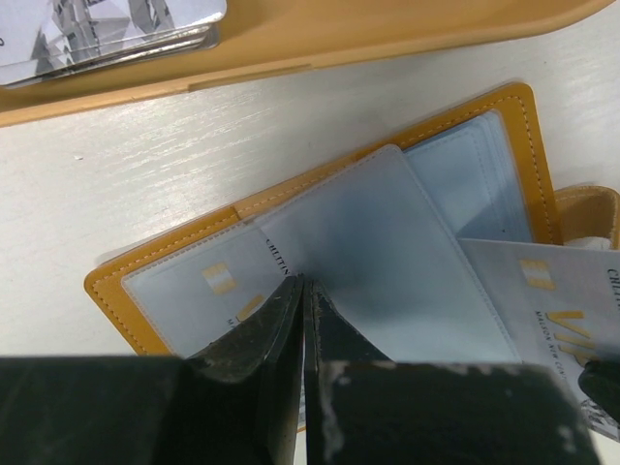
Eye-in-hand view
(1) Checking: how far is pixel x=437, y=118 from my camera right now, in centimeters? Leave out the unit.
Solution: 13.2
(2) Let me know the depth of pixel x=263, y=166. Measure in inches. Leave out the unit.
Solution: 5.4
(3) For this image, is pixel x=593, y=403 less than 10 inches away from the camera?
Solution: Yes
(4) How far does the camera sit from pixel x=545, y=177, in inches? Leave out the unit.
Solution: 5.5
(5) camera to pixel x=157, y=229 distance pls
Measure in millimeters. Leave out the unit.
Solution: 144
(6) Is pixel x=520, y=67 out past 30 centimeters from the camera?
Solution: No
